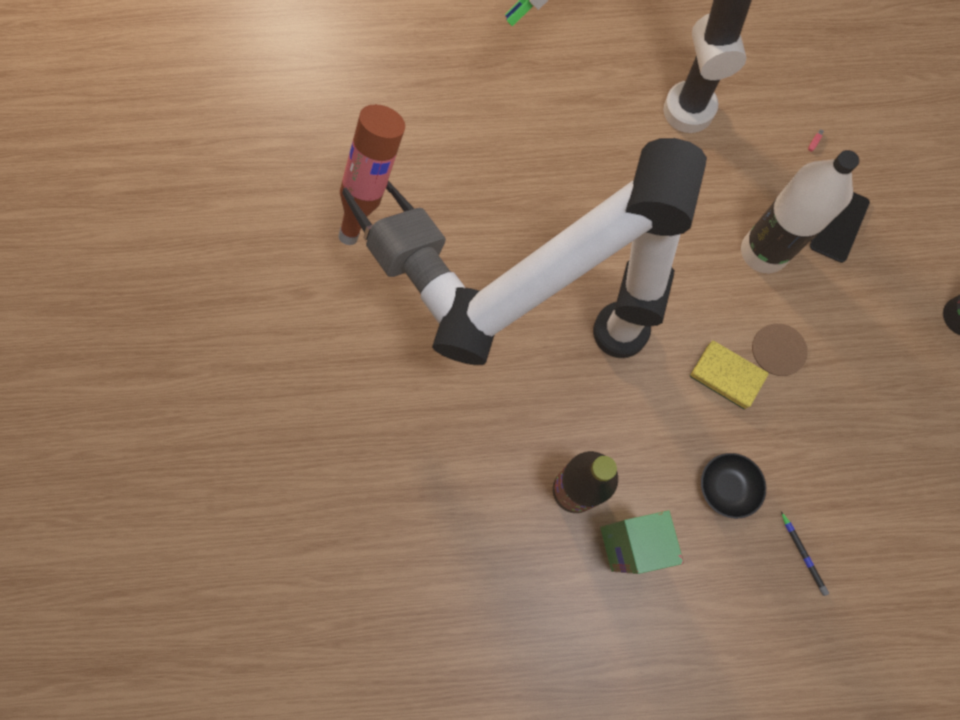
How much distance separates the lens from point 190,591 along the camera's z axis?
3.807 feet

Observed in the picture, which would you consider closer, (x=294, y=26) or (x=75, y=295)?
(x=75, y=295)

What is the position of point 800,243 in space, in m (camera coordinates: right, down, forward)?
(0.523, -0.190, 1.183)

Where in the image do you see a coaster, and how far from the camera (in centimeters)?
(779, 349), 126.2 centimeters

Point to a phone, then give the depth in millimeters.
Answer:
(841,230), 1318 millimeters

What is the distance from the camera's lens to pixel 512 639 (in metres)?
1.140

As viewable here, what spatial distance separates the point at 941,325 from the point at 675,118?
1.969 feet

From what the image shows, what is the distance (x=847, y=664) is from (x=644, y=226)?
31.60 inches

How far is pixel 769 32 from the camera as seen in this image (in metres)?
1.442

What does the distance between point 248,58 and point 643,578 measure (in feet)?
3.995

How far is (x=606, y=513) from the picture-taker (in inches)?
46.91

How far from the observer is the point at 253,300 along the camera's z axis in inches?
50.89

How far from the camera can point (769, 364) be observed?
1.255m

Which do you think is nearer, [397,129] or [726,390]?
[397,129]

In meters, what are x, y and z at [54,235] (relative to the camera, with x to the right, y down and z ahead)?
(-0.780, -0.228, 1.327)

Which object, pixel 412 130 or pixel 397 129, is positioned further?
pixel 412 130

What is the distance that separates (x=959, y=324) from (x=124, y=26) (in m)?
1.666

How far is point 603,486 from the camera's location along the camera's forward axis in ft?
3.199

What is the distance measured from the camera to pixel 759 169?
1361 mm
